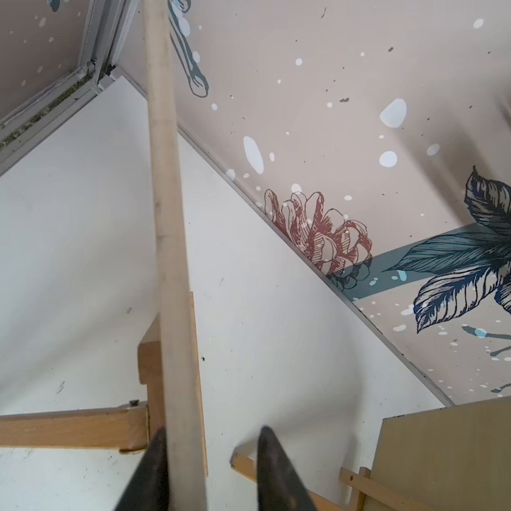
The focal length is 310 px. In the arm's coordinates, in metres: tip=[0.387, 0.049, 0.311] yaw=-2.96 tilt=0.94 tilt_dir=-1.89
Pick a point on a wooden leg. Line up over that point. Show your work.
Wooden leg: at (101, 428)
Spot straight below the gripper: (117, 413)
Error right in the picture ≈ -0.006 m
Error up in the picture ≈ -0.008 m
Picture right, in the arm's axes = (cos(yaw), sin(yaw)) = (cos(-2.96), sin(-2.96)) = (-0.984, -0.181)
Picture up, in the arm's axes = (-sin(yaw), cos(yaw)) = (0.181, -0.984)
Move = error right × picture right + error up × picture up = -0.006 × (-0.984, -0.181) + (-0.008) × (0.181, -0.984) = (0.004, 0.009) m
New position = tip + move = (0.387, 0.049) + (0.004, 0.009) = (0.391, 0.058) m
Length of the move = √(0.004² + 0.009²) = 0.010 m
Lined up before moving (within 0.02 m)? 0.010 < 0.02, so yes
